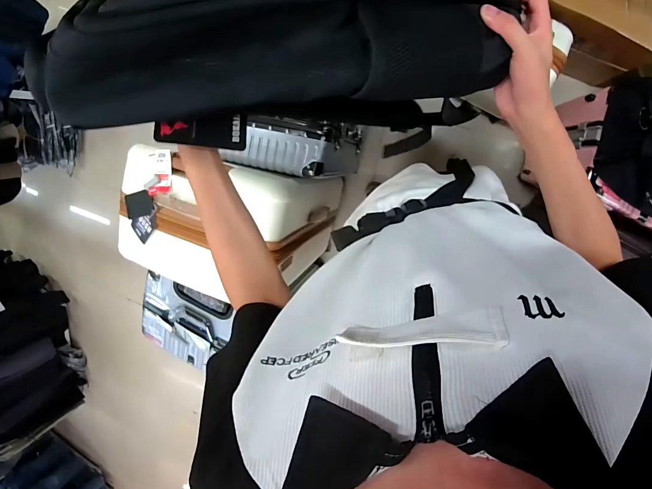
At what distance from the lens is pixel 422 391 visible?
0.20 m

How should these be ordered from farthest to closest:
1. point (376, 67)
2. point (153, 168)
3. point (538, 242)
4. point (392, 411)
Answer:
point (153, 168) > point (538, 242) > point (376, 67) > point (392, 411)

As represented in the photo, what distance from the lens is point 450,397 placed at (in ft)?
0.63

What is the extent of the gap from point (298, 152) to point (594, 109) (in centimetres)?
79.1

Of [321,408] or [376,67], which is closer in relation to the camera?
[321,408]

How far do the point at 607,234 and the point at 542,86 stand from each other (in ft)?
0.61

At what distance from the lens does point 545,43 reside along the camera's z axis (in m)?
0.25

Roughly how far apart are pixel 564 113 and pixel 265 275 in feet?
3.18

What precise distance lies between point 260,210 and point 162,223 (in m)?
0.30

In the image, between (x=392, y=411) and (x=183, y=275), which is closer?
(x=392, y=411)

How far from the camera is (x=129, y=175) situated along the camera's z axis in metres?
0.89

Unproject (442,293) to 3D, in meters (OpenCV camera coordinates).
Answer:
(0.089, 0.039, 0.275)

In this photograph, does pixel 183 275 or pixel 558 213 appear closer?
pixel 558 213

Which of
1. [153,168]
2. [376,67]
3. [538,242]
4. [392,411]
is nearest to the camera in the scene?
[392,411]

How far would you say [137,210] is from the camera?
2.951 ft

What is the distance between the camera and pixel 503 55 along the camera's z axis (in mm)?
262

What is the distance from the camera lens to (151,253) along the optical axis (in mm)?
938

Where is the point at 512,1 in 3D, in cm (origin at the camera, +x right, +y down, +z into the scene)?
(16.7, -22.1, 25.3)

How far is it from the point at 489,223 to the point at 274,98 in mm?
254

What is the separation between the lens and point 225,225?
407 millimetres

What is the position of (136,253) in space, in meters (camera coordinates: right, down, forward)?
(-0.534, 0.034, 0.947)

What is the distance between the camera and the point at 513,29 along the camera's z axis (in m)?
0.24

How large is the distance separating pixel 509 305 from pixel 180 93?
0.29m
